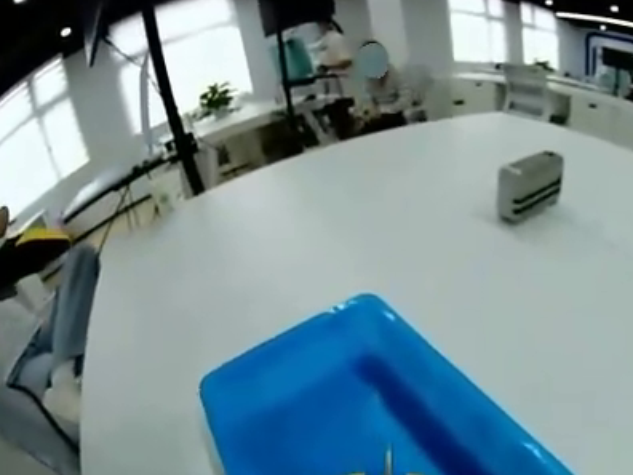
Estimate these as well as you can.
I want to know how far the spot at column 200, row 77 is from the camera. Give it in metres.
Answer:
3.696 m, roughly.
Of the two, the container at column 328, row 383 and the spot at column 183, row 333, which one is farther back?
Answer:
That's the spot at column 183, row 333.
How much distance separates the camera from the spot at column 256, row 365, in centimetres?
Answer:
Somewhere near 18.5 cm.
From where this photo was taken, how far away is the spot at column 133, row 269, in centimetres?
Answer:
I'd estimate 47.0 cm.
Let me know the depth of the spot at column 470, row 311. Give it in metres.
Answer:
0.240 m from the camera.
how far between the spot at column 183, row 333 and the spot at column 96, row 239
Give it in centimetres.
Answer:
Just about 409.5 cm.
